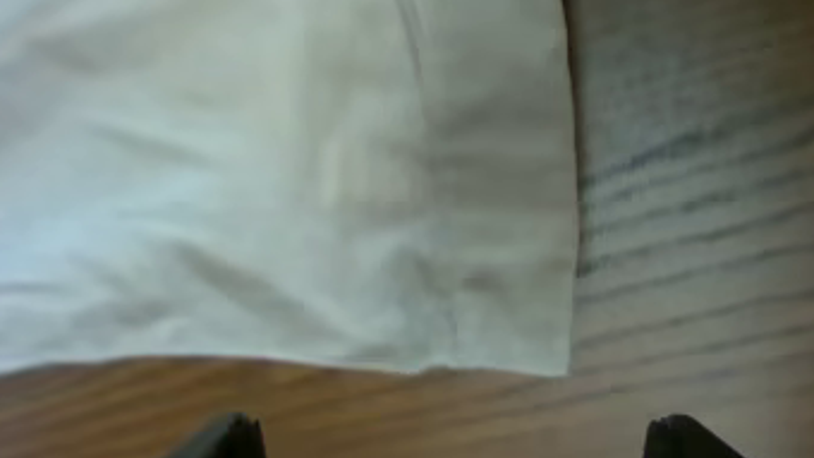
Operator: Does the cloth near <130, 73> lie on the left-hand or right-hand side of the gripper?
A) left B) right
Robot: A
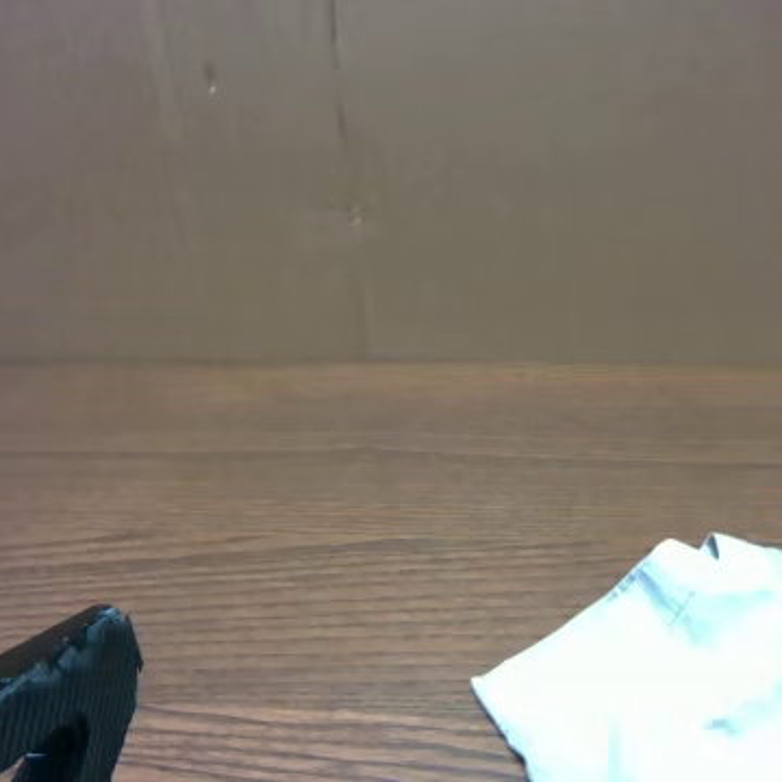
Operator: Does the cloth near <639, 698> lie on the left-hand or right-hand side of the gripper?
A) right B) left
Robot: A
